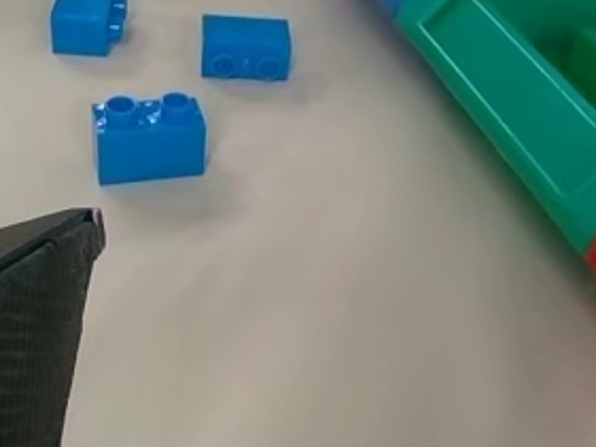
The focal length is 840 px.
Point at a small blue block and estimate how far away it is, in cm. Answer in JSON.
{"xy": [244, 45], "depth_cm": 29.2}
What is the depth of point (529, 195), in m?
0.268
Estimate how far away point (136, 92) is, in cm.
28.3
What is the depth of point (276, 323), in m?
0.214
